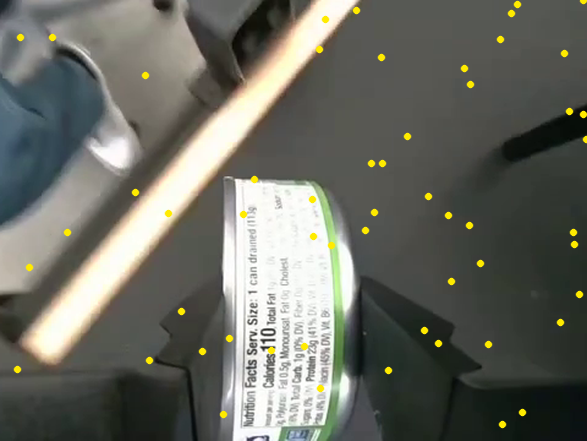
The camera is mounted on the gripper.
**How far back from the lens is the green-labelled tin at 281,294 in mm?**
It's 87 mm away.

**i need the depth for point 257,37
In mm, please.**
It's about 195 mm away.

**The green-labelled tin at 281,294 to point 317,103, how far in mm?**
Roughly 154 mm in a straight line.

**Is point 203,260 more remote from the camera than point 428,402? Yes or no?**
yes

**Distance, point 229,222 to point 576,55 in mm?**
Estimated: 220 mm.

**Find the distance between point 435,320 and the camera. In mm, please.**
I'd say 81 mm.

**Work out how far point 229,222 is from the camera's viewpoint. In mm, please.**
Roughly 96 mm from the viewpoint.

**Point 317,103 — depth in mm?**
Close to 217 mm.

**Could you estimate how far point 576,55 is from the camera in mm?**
Estimated at 218 mm.

